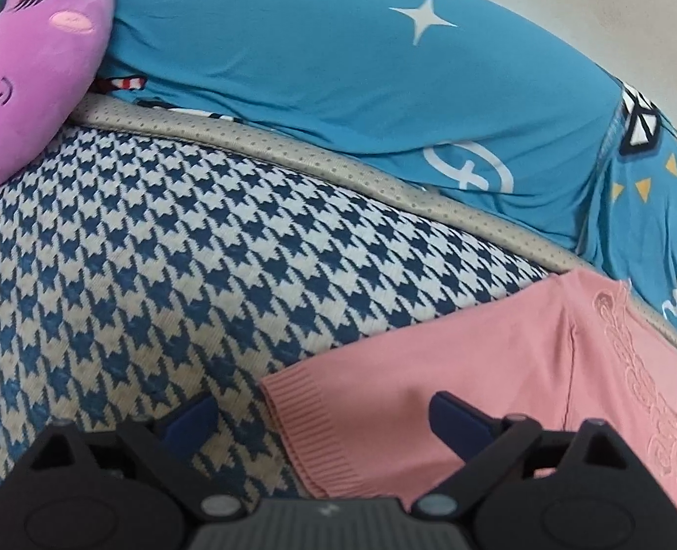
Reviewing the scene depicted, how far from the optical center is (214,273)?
0.19 m

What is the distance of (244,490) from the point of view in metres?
0.13

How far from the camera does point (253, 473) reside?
0.433ft

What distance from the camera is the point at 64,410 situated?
123mm

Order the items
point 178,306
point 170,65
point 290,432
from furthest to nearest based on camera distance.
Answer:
1. point 170,65
2. point 178,306
3. point 290,432

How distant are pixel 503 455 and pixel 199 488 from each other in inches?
2.61

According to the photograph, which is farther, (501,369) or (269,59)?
(269,59)

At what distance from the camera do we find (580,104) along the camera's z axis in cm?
22.0

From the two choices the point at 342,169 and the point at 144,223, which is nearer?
the point at 144,223

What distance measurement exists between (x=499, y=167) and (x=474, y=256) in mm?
80

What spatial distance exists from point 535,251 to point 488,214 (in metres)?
0.05

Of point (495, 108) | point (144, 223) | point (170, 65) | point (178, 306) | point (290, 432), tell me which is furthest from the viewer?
point (170, 65)

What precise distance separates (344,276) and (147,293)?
10.7 centimetres

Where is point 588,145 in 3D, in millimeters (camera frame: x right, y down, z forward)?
(201, -110, 232)

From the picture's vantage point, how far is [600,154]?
231mm

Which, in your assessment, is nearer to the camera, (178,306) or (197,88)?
(178,306)

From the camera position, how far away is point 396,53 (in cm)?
23.8

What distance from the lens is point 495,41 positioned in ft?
0.72

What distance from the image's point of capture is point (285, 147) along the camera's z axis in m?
0.26

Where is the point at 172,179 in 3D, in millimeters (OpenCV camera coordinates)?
(-111, -67, 225)

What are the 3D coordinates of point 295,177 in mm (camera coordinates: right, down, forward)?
(-30, -71, 259)

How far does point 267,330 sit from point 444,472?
0.11m

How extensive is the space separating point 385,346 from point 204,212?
0.441 ft
